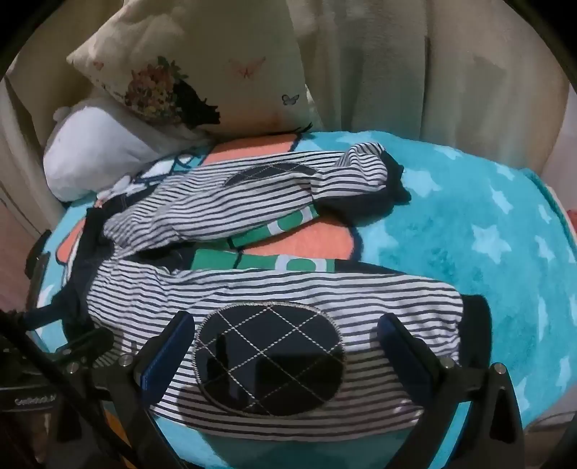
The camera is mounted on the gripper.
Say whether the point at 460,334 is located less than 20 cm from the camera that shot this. yes
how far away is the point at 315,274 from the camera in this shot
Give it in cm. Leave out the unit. 15.8
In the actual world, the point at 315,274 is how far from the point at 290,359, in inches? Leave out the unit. 2.5
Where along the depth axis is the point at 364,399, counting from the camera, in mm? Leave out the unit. 104
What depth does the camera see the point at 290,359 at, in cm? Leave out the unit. 12.6
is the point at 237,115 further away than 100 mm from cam yes
